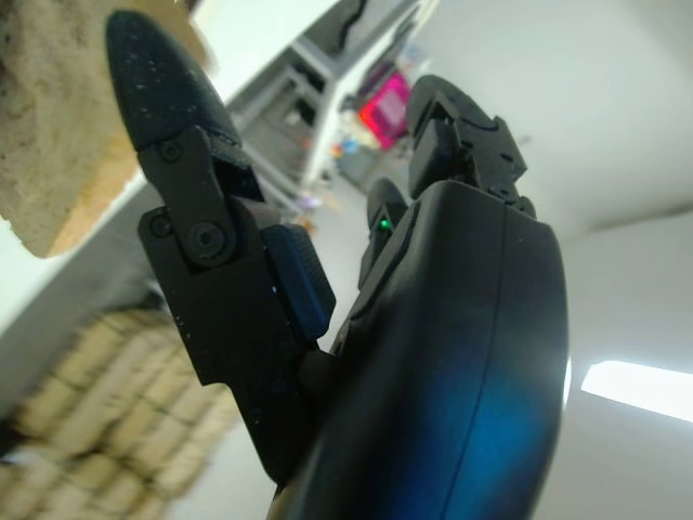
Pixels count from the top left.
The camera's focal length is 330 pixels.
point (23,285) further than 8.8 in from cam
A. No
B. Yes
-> B
